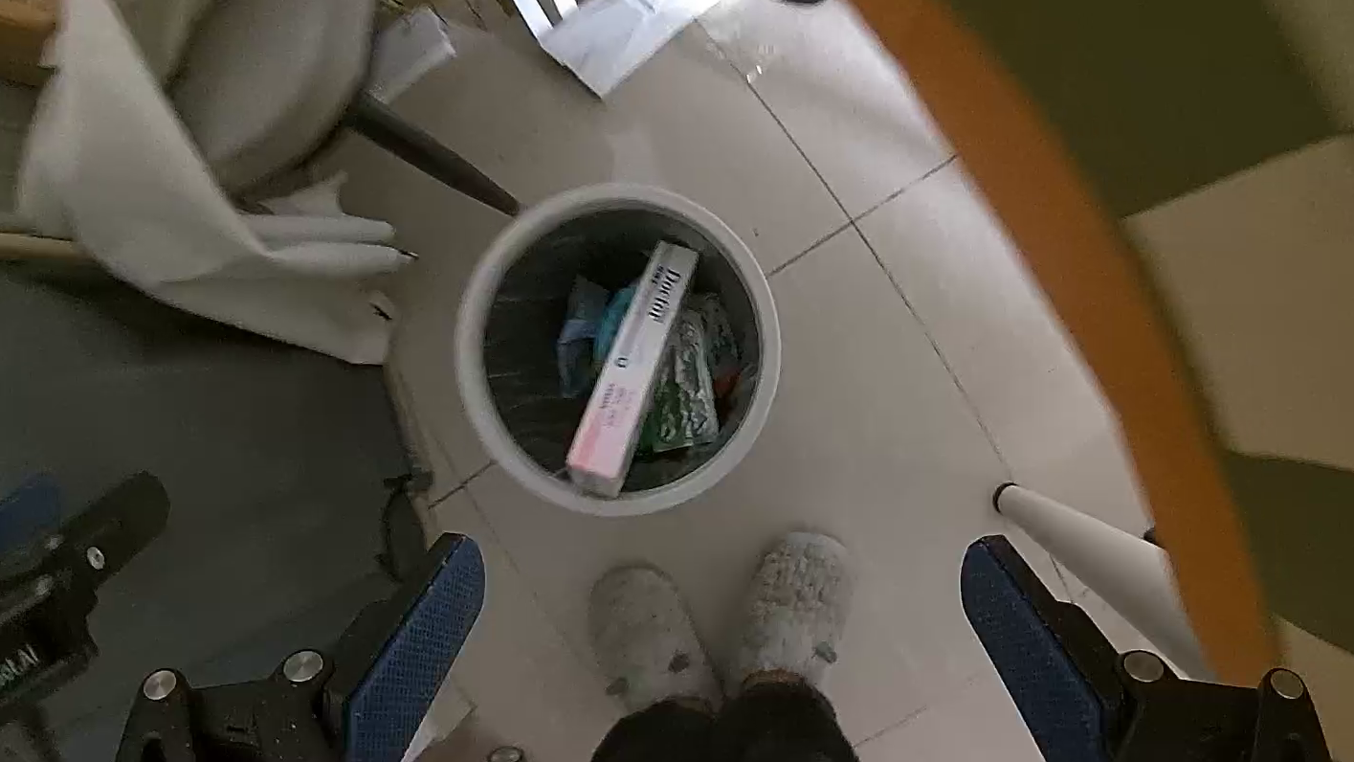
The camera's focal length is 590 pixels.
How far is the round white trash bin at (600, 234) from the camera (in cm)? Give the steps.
True size ≈ 24.7 cm
Opposite edges: (617, 184), (617, 515)
Size in pixels = 515 − 184 = 331 px
Depth = focal length × true size / size in pixels = 590 × 24.7 / 331 = 44.0 cm
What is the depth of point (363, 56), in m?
0.302
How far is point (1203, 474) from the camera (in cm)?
13.4
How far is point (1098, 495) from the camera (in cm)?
65.8
